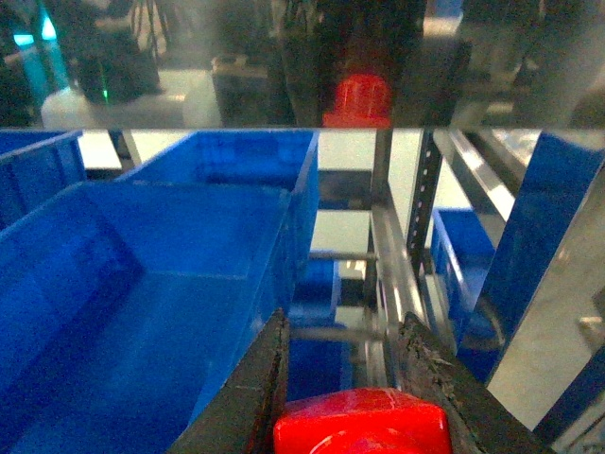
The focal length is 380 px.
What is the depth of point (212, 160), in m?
0.999
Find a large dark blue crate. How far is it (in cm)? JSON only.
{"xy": [162, 284], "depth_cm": 61.3}
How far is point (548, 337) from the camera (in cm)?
15.1
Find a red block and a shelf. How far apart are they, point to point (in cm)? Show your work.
Red block: at (358, 425), depth ≈ 6.8 cm
Shelf: at (383, 235), depth ≈ 76.8 cm
Difference across the image ≈ 14.6 cm
Depth difference = 76.8 - 6.8 = 70.0 cm
Straight-line distance = √(difference across the image² + depth difference²) = √(14.6² + 70.0²) = 71.5 cm
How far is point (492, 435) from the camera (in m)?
0.062
